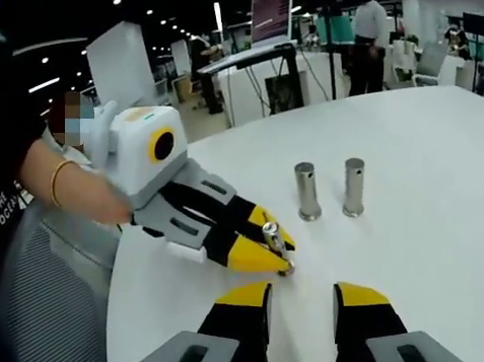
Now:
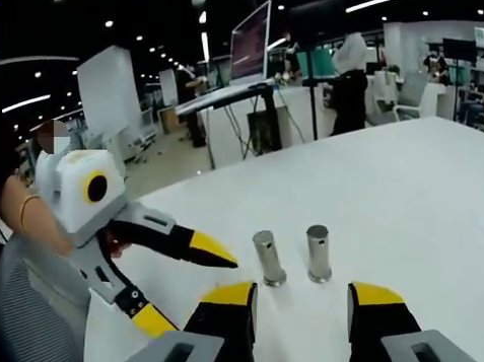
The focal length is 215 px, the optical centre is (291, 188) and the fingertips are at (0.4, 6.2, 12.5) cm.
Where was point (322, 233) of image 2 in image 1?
[359, 164]
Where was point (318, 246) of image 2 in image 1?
[355, 177]
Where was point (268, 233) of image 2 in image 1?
[309, 165]
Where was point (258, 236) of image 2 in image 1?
[299, 166]
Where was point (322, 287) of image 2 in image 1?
[354, 222]
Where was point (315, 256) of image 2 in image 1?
[350, 189]
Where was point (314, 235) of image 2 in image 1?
[351, 166]
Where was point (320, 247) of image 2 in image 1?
[356, 179]
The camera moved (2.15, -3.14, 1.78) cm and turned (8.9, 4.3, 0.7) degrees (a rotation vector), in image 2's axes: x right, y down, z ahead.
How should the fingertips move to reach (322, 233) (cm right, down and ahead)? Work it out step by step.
Match in image 1: (359, 164)
Lens distortion: small
Without the rotation = (359, 164) rotated by (-8.9, -4.3, -0.7) degrees = (341, 197)
Parallax in y = 197 - 233 = -36 px
Pixels from centre = 197 - 188 = 9 px
Depth = (focal length · move down - pixels from centre · move ahead) / parallax = (215 · (-3.14) - 9 · 1.78) / (-36) = (-675.1 - 16.02) / (-36) = -691.12 / (-36) = 19.2 cm
Right of the camera = (x - centre x) · depth / focal length = (322 - 291) · 19.2 / 215 = 2.8 cm
Down from the camera = (y - centre y) · depth / focal length = (233 - 188) · 19.2 / 215 = 4.0 cm
Offset = (right, down, depth) - fingertips = (2.8, 4.0, 19.2) - (0.4, 6.2, 12.5) = (2.4, -2.2, 6.7) cm
Between the fingers? no
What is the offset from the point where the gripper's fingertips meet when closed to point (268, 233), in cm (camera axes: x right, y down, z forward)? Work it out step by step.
Match in image 1: (309, 165)
Lens distortion: small
Without the rotation = (309, 165) rotated by (-8.9, -4.3, -0.7) degrees = (293, 198)
Parallax in y = 198 - 233 = -35 px
Pixels from centre = 198 - 188 = 10 px
Depth = (focal length · move down - pixels from centre · move ahead) / parallax = (215 · (-3.14) - 10 · 1.78) / (-35) = (-675.1 - 17.8) / (-35) = -692.9 / (-35) = 19.8 cm
Right of the camera = (x - centre x) · depth / focal length = (268 - 291) · 19.8 / 215 = -2.1 cm
Down from the camera = (y - centre y) · depth / focal length = (233 - 188) · 19.8 / 215 = 4.1 cm
Offset = (right, down, depth) - fingertips = (-2.1, 4.1, 19.8) - (0.4, 6.2, 12.5) = (-2.5, -2.1, 7.3) cm
Between the fingers? no
